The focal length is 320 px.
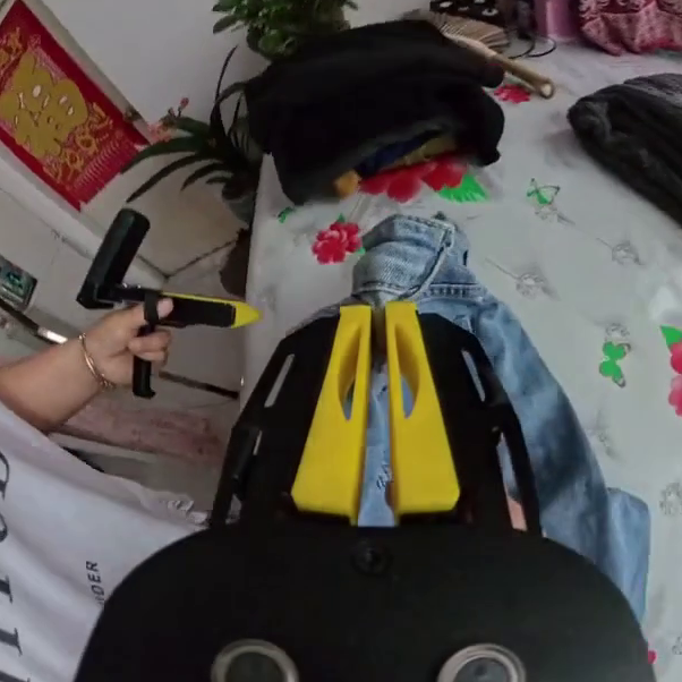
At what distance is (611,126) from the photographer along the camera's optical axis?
0.301 meters

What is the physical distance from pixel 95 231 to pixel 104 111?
72.9 cm

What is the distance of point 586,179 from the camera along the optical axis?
34.8 cm

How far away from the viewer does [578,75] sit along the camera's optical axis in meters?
0.415

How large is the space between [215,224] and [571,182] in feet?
5.393

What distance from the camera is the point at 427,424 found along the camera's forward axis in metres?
0.075

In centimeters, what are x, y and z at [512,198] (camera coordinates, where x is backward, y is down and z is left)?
(-38.9, -20.1, -24.7)

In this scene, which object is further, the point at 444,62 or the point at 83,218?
the point at 83,218

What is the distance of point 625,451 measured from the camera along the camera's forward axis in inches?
9.42

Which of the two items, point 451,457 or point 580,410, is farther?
point 580,410

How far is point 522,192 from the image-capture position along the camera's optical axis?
0.386m

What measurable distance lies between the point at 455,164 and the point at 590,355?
13.97 inches

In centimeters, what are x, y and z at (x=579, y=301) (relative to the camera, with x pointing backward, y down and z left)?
(-31.0, -4.1, -28.0)

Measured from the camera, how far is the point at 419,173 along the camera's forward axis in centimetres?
46.7

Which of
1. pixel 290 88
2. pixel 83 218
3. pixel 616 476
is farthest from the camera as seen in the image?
pixel 83 218

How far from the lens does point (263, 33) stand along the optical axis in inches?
17.85

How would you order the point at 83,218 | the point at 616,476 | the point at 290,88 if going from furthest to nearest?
1. the point at 83,218
2. the point at 290,88
3. the point at 616,476

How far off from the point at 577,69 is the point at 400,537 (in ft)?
2.942

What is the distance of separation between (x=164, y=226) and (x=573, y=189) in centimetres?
182.8

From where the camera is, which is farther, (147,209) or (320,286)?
(147,209)

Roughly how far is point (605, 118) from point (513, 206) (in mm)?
225

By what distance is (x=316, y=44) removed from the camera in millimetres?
369

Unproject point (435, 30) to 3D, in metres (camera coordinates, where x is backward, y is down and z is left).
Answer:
(-0.338, -0.487, -0.144)
